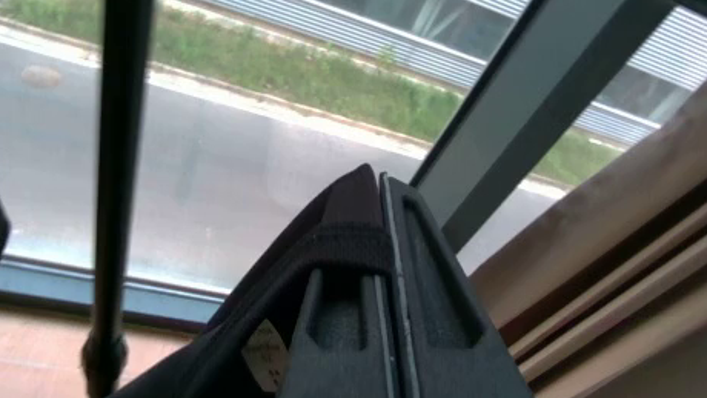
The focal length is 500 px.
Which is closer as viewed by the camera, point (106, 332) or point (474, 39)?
point (106, 332)

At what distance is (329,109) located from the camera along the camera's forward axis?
1.058m

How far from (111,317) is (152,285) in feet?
3.428

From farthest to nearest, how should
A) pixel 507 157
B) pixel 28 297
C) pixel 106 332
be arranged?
pixel 28 297
pixel 507 157
pixel 106 332

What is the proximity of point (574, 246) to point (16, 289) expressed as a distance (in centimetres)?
121.6

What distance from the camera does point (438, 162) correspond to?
1.012 metres

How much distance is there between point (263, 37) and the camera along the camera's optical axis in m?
0.944

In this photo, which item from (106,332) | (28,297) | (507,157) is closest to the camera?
(106,332)

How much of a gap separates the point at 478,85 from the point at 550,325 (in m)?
0.475

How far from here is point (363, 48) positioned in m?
0.969

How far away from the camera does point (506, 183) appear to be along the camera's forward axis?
2.870 ft

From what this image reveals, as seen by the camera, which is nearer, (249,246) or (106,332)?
(106,332)

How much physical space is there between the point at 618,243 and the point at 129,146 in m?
0.874

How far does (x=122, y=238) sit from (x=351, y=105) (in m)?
0.804

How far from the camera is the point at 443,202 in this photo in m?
0.966

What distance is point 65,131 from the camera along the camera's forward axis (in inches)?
40.72

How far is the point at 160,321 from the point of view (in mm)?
1271

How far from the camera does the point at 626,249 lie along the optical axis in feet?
2.904

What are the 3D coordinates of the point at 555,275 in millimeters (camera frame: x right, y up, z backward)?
(383, -146, -950)

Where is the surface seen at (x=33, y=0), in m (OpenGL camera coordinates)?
(-0.564, 0.350, -0.873)

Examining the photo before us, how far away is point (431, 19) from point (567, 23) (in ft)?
0.919

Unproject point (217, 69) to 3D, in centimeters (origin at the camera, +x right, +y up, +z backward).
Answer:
(-26.5, 25.3, -98.5)
